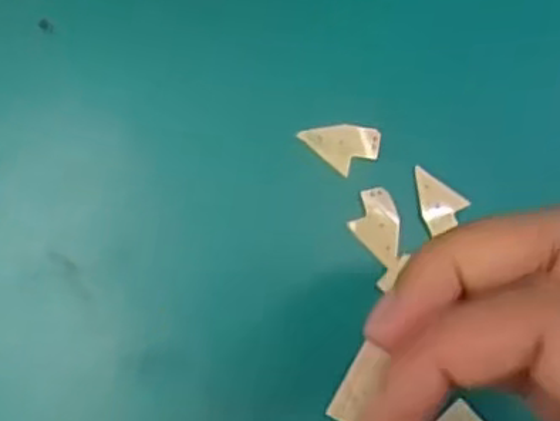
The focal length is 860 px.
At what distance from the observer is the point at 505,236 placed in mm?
189

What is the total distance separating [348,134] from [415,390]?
13.0cm

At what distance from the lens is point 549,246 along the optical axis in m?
0.186

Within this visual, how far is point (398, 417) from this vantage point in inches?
6.53

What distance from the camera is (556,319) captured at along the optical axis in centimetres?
15.9

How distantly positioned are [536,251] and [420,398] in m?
0.045

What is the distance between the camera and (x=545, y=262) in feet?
0.611

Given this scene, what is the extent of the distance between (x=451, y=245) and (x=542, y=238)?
1.9cm

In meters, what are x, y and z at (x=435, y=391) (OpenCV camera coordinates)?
(0.030, 0.035, 0.166)

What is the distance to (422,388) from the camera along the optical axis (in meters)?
0.166

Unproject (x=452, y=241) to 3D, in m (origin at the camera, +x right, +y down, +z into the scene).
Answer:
(0.038, 0.007, 0.190)

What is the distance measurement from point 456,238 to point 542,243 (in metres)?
0.018

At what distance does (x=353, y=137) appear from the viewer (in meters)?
0.281

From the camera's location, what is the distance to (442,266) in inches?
7.44

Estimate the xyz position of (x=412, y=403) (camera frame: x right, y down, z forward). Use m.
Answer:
(0.026, 0.037, 0.166)

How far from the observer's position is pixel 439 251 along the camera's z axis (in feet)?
0.624
